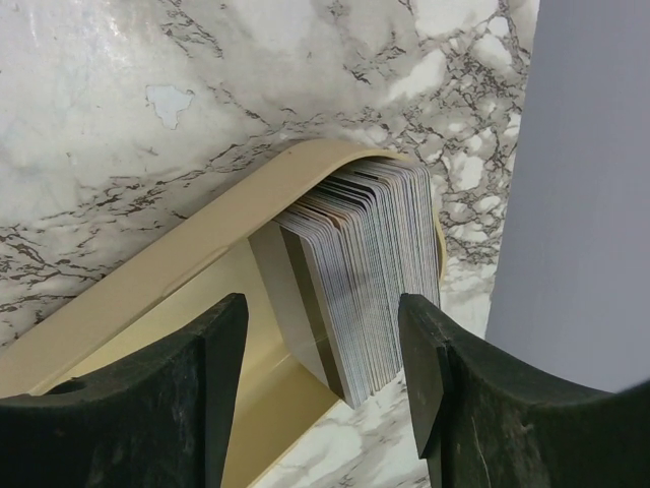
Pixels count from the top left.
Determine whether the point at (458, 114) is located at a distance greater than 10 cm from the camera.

Yes

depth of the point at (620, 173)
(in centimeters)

26.7 cm

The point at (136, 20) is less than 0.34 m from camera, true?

Yes

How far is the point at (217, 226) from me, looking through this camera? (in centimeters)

15.8 cm

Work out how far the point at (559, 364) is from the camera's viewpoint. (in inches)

13.3 in

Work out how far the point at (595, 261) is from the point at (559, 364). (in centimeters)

9.4 cm

